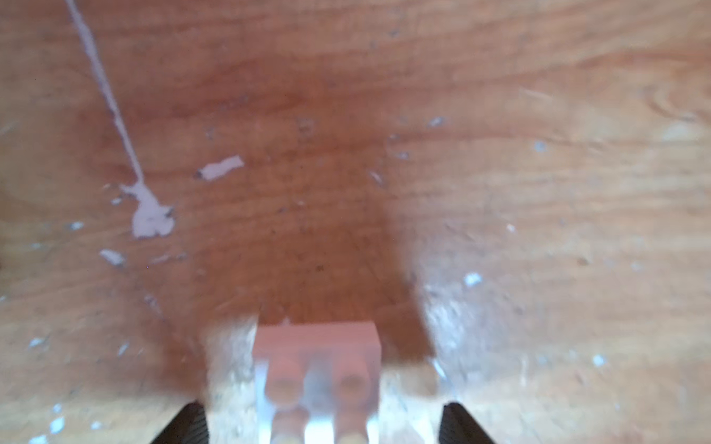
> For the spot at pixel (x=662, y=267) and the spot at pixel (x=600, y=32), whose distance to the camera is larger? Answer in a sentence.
From the camera's viewpoint, the farther of the spot at pixel (x=662, y=267) and the spot at pixel (x=600, y=32) is the spot at pixel (x=662, y=267).
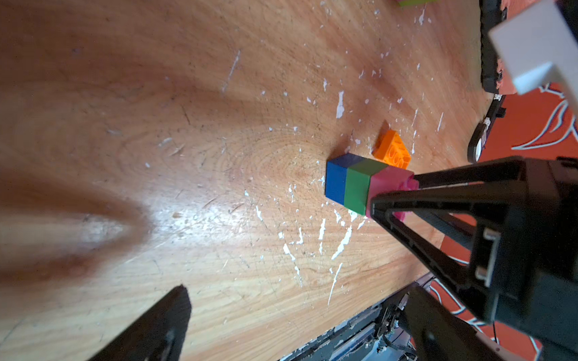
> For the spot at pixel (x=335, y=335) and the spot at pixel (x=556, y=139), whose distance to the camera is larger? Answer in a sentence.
From the camera's viewpoint, the farther of the spot at pixel (x=335, y=335) and the spot at pixel (x=556, y=139) is the spot at pixel (x=556, y=139).
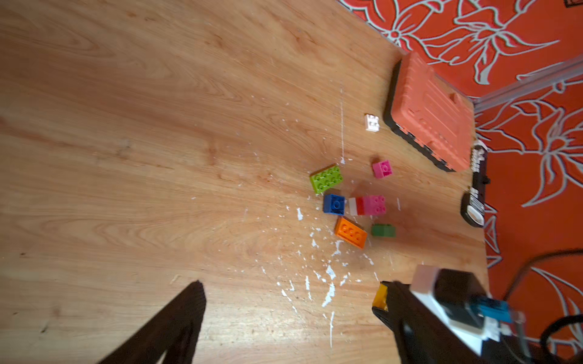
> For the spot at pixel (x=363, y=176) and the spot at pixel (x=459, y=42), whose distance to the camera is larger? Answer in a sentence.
From the camera's viewpoint, the farther of the spot at pixel (x=363, y=176) and the spot at pixel (x=459, y=42) is the spot at pixel (x=459, y=42).
